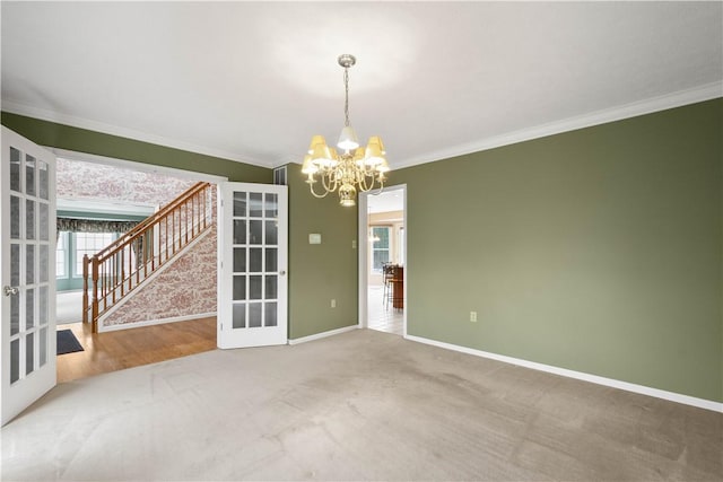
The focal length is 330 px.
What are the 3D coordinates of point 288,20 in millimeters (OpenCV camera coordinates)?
(-416, -1258, 1862)

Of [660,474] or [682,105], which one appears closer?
[660,474]

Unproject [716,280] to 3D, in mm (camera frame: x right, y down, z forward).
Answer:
(2887, 321, 2650)

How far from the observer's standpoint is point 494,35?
6.57ft

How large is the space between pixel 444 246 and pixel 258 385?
9.01ft

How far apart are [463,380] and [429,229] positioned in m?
2.00

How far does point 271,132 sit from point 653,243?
12.7ft

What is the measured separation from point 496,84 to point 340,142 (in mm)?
1406

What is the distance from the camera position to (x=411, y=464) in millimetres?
1957

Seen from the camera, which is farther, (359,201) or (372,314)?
(372,314)

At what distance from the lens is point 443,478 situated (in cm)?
184

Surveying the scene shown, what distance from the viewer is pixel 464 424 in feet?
7.86

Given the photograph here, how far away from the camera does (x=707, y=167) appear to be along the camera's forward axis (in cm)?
268

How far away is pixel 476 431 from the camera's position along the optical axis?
2.31 meters

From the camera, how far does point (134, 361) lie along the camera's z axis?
377 centimetres

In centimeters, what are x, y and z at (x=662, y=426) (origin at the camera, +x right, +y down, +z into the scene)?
(222, 137, 241)

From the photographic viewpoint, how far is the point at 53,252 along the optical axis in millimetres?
3068

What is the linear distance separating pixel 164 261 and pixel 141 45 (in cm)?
462

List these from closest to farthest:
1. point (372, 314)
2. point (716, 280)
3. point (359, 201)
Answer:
point (716, 280) < point (359, 201) < point (372, 314)

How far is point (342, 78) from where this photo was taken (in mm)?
2465

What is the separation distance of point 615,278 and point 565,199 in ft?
2.90

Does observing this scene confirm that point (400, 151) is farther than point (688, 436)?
Yes

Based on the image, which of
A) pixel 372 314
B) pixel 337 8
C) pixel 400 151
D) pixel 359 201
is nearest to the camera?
pixel 337 8
